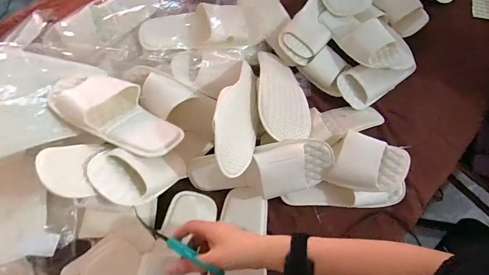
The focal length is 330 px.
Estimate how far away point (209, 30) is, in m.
0.70
